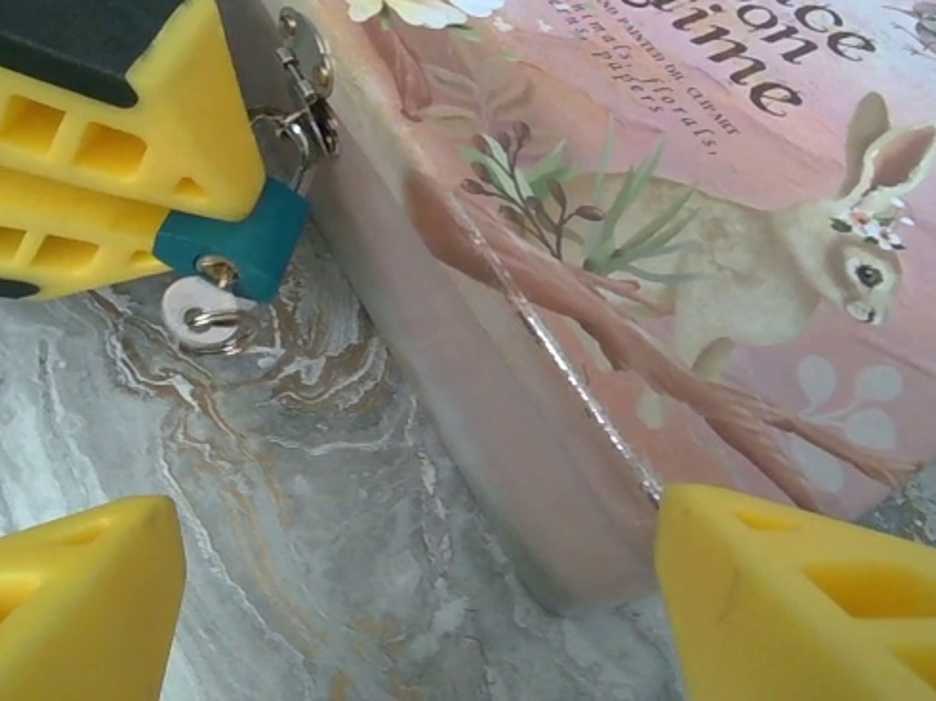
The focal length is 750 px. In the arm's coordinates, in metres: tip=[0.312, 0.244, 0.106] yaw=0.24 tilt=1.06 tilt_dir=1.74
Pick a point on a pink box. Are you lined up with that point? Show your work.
Pink box: at (656, 130)
Where the gripper would land if lowered straight down: (371, 623)
Offset right in the image ≈ 0.046 m
Offset up in the image ≈ 0.073 m
Image right, in the arm's axes = (cos(yaw), sin(yaw)) = (cos(0.24), sin(0.24)) = (0.971, 0.238)
Image up, in the arm's axes = (-sin(yaw), cos(yaw)) = (-0.238, 0.971)
Move = offset right × image right + offset up × image up = 0.046 × (0.971, 0.238) + 0.073 × (-0.238, 0.971) = (0.027, 0.082) m
Target = tip + move = (0.312, 0.244) + (0.027, 0.082) = (0.339, 0.326) m
Length of the move = √(0.027² + 0.082²) = 0.086 m
Lined up (within 0.02 m)? 0.086 ≥ 0.02, so no
